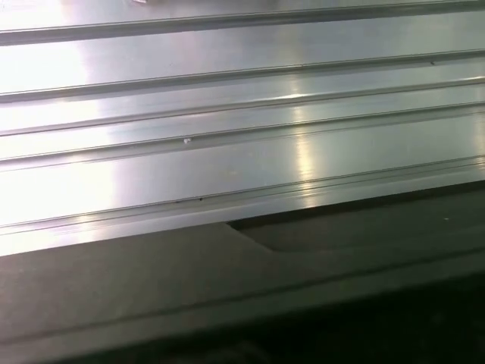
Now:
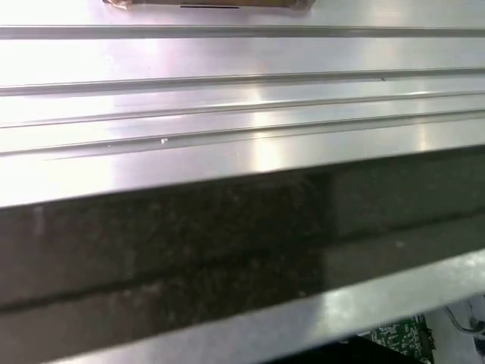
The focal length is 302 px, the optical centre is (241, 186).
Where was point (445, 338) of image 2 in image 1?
out of view
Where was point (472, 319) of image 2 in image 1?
out of view
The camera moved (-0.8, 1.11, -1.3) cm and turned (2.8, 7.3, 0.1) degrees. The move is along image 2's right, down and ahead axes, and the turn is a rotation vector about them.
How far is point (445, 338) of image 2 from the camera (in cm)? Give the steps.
Same point in image 1: out of view, so can't triangulate
Depth by eye ≈ 22.0 cm
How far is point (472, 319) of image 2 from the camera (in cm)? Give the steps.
Same point in image 1: out of view, so can't triangulate
Depth by eye ≈ 22.8 cm
